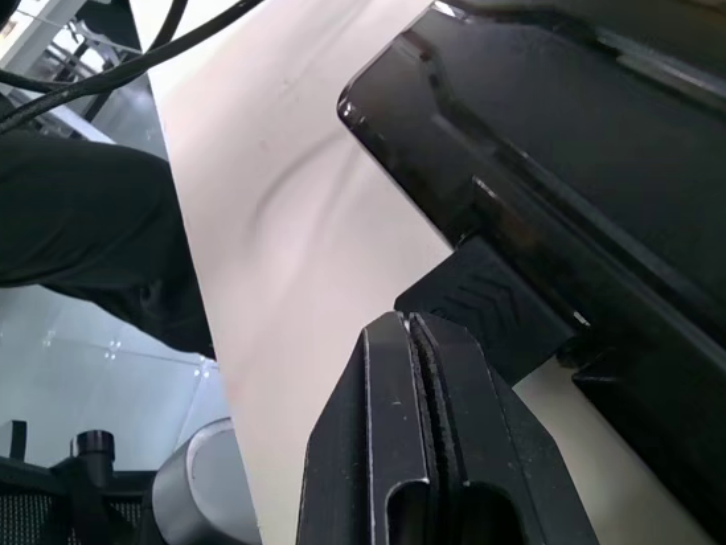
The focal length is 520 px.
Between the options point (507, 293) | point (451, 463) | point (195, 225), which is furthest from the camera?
point (195, 225)

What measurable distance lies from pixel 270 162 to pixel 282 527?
0.463 ft

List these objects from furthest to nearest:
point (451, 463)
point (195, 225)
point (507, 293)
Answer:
point (195, 225), point (507, 293), point (451, 463)

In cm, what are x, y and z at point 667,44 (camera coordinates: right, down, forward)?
(5.8, -4.4, 10.4)

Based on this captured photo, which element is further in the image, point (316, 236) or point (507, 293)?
point (316, 236)

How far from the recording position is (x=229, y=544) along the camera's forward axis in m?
0.293

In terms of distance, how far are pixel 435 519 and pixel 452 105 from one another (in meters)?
0.093

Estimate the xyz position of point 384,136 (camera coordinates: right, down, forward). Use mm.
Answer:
(6, -35, 138)

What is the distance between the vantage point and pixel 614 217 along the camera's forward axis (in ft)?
0.310

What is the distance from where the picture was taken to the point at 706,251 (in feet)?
0.277

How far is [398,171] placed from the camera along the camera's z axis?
0.415ft

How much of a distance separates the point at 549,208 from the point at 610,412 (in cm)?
3.8

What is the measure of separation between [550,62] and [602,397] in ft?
0.234

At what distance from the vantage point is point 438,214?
11.2cm

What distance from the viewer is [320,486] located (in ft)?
0.194

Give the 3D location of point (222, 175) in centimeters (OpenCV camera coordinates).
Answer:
(-6.3, -4.4, 23.6)

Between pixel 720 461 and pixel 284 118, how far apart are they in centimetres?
19.8

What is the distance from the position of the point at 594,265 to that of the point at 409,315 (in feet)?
0.113

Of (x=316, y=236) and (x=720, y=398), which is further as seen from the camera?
(x=316, y=236)

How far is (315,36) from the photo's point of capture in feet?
0.791

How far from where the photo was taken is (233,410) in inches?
6.80

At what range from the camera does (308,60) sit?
23.5 centimetres

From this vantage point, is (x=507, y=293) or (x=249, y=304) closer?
(x=507, y=293)
